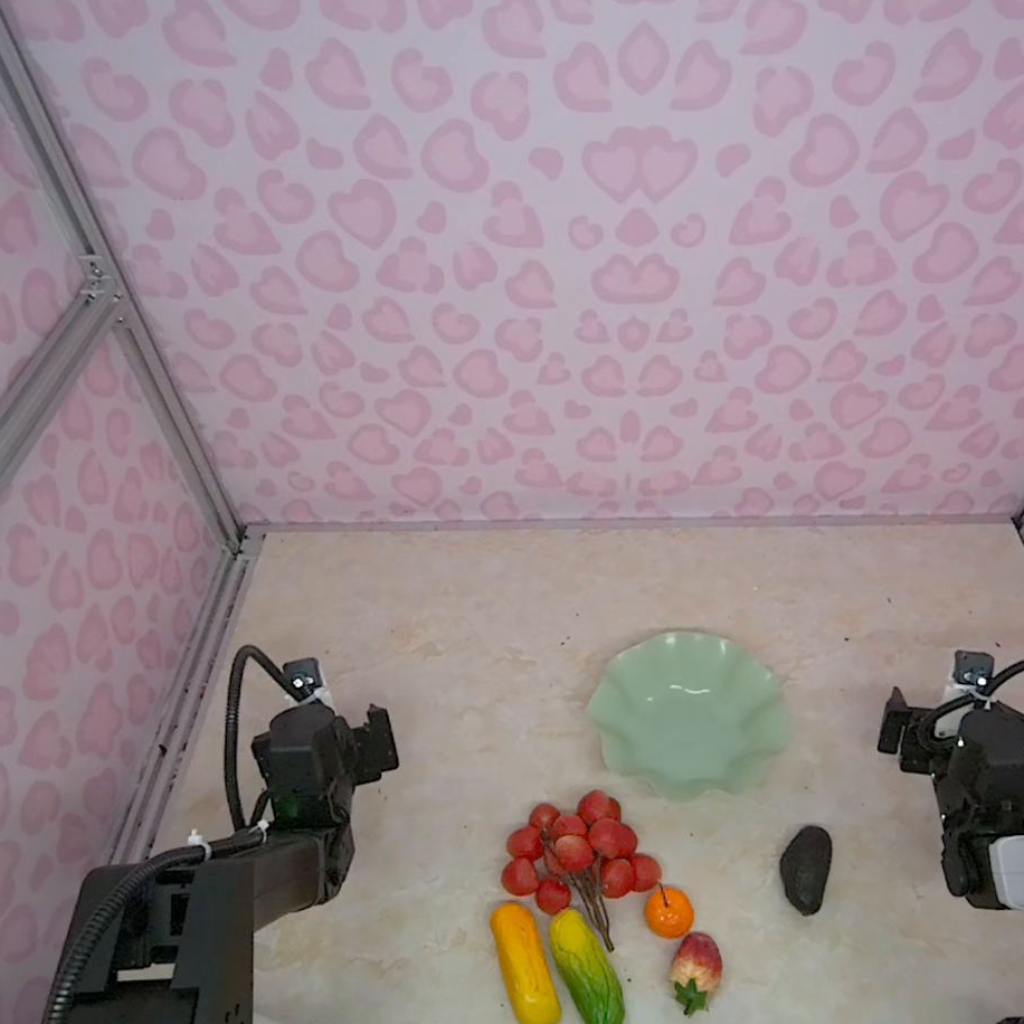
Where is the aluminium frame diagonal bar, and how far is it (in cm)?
(93, 302), 91.4 cm
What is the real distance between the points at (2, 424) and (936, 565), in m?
1.131
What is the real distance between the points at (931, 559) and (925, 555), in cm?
1.1
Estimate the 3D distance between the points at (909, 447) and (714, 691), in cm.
46.5
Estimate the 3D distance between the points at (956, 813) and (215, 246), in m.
0.981
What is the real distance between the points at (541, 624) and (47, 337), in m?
0.639
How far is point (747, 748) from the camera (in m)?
0.989
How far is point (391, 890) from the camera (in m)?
0.892
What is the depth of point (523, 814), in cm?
94.3
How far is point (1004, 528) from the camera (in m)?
1.245
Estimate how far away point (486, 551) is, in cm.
121.6
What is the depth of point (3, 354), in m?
0.806
